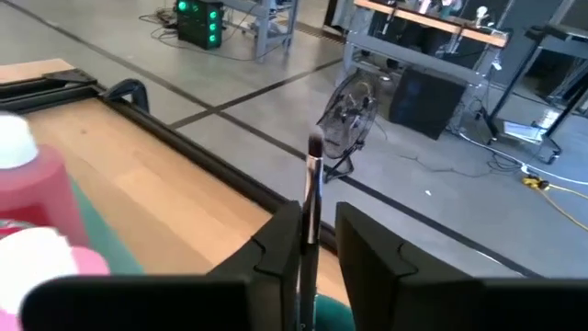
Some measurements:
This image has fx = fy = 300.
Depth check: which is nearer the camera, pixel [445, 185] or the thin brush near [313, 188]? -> The thin brush near [313, 188], I think.
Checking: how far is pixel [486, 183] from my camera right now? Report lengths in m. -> It's 2.14 m away.
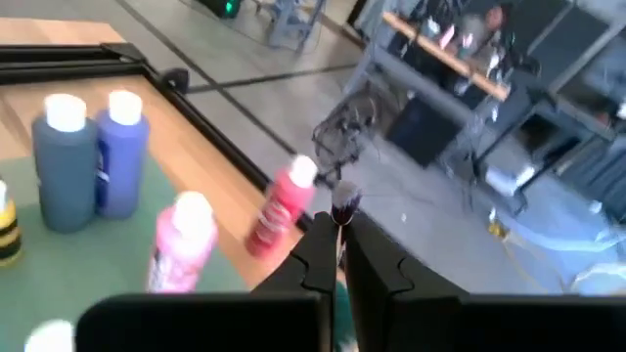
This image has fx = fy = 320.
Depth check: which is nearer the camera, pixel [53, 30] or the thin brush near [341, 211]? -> The thin brush near [341, 211], I think.
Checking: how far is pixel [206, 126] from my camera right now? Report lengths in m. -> It's 0.58 m away.
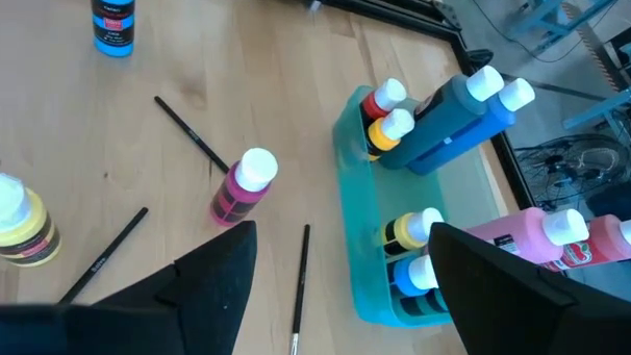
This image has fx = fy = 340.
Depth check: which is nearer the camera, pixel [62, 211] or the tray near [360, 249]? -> Pixel [62, 211], I think.
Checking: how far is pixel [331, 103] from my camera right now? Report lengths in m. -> It's 0.44 m away.
